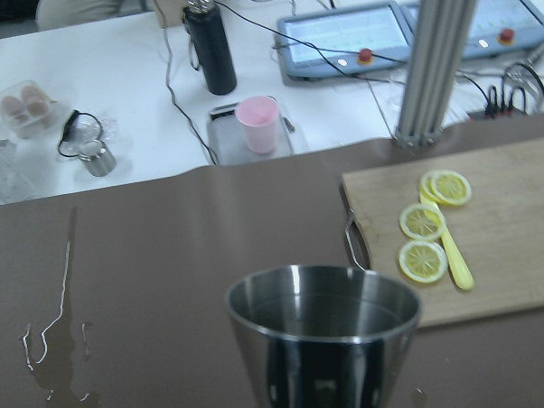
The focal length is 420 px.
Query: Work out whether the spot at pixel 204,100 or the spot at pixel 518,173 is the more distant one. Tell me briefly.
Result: The spot at pixel 204,100 is more distant.
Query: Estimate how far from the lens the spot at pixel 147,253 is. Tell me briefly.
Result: Looks like 61.3 centimetres.
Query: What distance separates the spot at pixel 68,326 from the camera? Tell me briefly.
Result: Maybe 56.0 centimetres.
